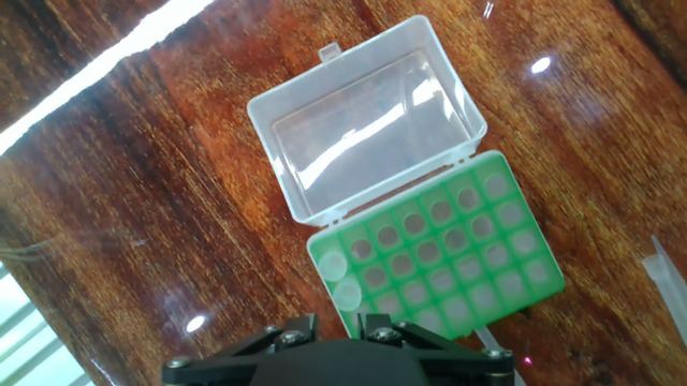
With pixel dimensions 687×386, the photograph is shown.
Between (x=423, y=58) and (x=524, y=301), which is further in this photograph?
(x=423, y=58)

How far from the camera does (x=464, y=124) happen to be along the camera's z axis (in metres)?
0.381

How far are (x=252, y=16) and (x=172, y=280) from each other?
236 mm

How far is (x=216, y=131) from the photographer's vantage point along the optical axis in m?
0.415

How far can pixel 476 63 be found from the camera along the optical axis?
402mm

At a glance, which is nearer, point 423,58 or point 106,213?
point 423,58

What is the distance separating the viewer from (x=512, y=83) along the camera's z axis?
1.317 ft

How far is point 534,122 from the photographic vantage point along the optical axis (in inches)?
15.80

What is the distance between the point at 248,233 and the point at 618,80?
0.331 m

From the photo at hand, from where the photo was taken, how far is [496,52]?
40.1 cm

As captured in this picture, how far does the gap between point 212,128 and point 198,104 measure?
0.023m

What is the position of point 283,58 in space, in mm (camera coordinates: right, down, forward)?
(-53, -110, 410)

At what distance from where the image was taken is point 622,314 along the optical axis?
1.320ft

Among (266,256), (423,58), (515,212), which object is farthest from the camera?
(266,256)

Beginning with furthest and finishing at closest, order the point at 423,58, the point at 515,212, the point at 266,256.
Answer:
the point at 266,256
the point at 423,58
the point at 515,212

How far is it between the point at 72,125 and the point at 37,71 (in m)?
0.057

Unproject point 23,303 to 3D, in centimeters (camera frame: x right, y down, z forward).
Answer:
(-28.5, 10.2, 42.8)

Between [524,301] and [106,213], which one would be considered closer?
[524,301]

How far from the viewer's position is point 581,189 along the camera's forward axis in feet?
1.315

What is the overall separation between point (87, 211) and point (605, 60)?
0.454 m

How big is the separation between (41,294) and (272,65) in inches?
11.19

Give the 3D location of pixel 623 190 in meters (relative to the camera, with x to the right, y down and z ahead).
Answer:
(0.226, 0.002, 0.400)

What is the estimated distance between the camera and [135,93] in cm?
41.8
